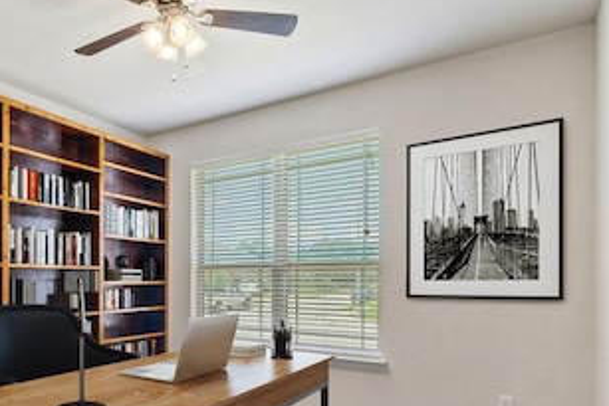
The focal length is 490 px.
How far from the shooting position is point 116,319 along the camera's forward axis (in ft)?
13.1

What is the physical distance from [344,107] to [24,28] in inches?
88.0

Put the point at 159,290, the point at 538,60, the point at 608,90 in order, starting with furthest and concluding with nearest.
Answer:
1. the point at 159,290
2. the point at 538,60
3. the point at 608,90

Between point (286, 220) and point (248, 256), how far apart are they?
437mm

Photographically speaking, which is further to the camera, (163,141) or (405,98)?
(163,141)

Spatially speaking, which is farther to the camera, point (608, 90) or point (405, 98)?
point (405, 98)

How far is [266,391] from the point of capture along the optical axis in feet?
5.60

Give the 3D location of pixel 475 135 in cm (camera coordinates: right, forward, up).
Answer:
(97, 353, 37)

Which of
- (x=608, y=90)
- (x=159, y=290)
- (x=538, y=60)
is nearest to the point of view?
(x=608, y=90)

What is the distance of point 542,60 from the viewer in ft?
11.3

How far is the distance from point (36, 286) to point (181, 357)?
2273 mm

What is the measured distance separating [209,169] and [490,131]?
2.11 metres

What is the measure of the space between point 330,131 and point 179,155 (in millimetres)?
1413

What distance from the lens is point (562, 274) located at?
128 inches

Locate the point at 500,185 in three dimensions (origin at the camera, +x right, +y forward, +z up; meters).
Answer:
(1.10, 3.42, 0.06)

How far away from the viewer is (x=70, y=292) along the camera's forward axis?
1.19m

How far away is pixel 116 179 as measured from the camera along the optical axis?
4198mm

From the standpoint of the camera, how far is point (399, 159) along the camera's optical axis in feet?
12.1

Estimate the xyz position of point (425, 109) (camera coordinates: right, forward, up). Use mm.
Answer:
(709, 3681, 566)

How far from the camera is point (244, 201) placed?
4204 mm

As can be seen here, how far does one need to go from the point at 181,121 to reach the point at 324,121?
50.1 inches

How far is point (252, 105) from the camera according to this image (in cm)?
415

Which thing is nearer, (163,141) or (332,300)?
(332,300)
